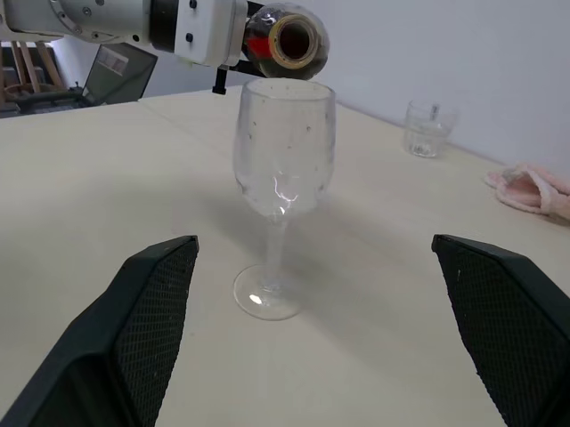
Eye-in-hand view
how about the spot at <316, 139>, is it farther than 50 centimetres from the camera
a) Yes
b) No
b)
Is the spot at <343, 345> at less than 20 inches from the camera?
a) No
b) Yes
b)
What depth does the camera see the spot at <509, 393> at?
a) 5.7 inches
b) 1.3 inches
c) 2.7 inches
c)
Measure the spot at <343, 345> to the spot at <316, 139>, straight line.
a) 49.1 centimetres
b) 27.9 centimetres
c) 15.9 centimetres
c)
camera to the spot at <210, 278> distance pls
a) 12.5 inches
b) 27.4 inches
a)
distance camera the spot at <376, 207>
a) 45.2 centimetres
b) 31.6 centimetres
a)
